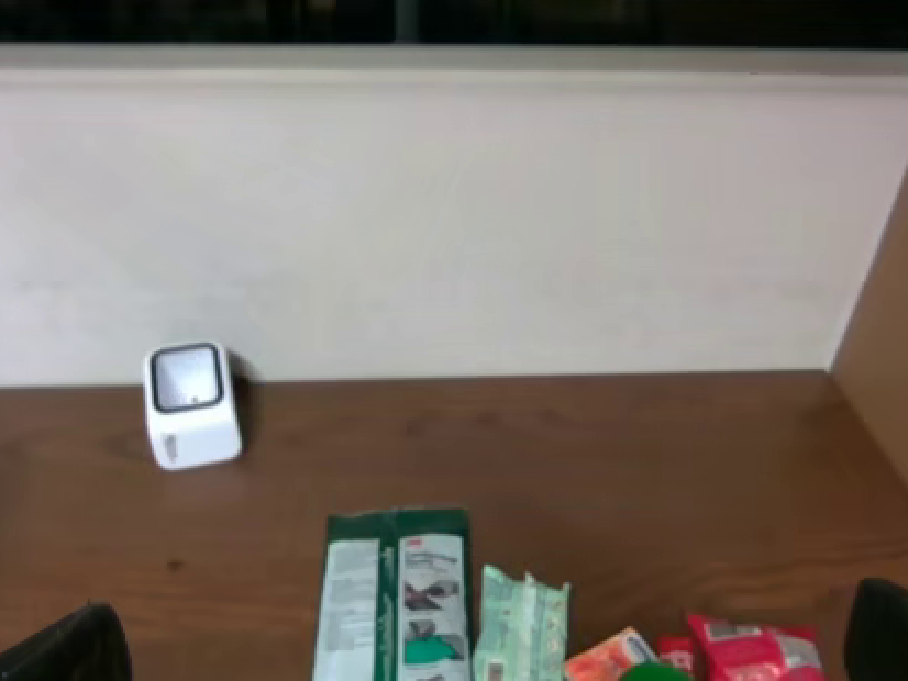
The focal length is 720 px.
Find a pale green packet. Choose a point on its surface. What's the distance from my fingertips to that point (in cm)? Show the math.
Where the fingertips would meet: at (468, 653), depth: about 9.5 cm
Pale green packet: at (517, 657), depth: about 59.7 cm
Ahead = object depth - fingertip depth = 59.7 - 9.5 = 50.2 cm
Right of the fingertips: about 4.0 cm
Down from the fingertips: about 18.8 cm
Total distance = sqrt(ahead^2 + right^2 + down^2) = sqrt(50.2^2 + 4.0^2 + 18.8^2) = 53.8 cm
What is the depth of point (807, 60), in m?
0.707
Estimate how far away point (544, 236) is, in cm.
78.4
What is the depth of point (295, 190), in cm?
73.3
